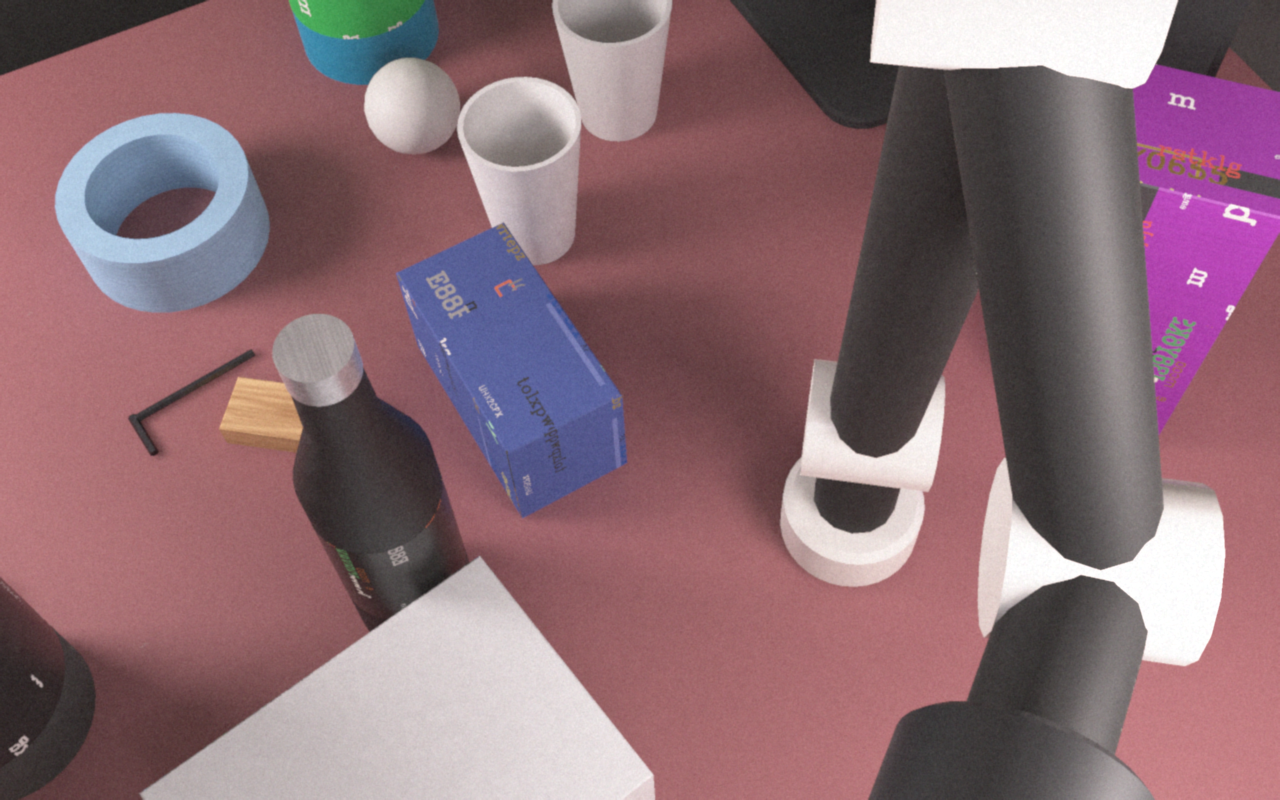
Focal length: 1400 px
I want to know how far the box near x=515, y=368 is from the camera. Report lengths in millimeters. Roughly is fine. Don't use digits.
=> Six hundred ninety-six millimetres.
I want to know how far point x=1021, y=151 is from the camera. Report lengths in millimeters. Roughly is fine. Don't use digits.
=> Three hundred eleven millimetres.
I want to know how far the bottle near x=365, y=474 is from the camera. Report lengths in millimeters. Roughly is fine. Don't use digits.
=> Five hundred sixty-one millimetres.
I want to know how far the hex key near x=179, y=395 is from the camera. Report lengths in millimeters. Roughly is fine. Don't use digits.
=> Seven hundred seventy-three millimetres.
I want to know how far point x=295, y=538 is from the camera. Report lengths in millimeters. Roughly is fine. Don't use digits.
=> Seven hundred thirty-one millimetres.
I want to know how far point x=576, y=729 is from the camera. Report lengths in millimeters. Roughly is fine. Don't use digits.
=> Five hundred ninety-seven millimetres.
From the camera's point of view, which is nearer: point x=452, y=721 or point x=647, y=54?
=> Point x=452, y=721.
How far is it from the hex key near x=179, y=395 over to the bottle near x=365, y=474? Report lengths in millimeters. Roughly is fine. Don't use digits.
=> Two hundred fifty-nine millimetres.
